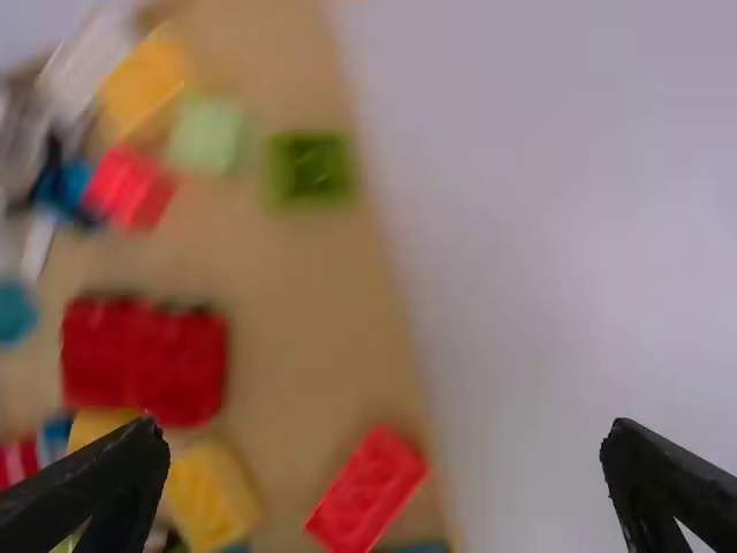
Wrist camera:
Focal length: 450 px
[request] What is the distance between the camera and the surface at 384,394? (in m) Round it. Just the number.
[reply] 0.21
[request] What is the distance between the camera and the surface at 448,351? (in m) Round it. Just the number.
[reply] 0.21
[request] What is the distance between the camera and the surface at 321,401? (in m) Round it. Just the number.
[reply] 0.22
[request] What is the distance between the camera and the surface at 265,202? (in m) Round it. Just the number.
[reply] 0.23
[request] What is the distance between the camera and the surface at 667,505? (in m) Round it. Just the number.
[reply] 0.08
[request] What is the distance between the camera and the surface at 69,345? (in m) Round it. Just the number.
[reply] 0.23
